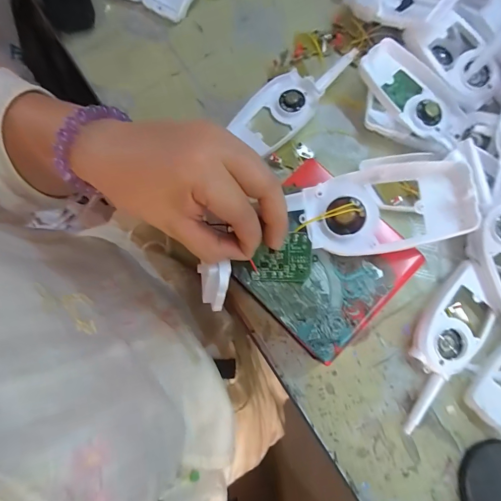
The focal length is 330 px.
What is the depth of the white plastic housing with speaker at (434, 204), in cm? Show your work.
Endpoints: (289, 212), (472, 176)
Real size ≈ 12.8 cm
Size in the image = √((472 - 289)² + (212 - 176)²) = 187 px
Distance = focal length · real size / size in the image = 330 · 12.8 / 187 = 22.6 cm
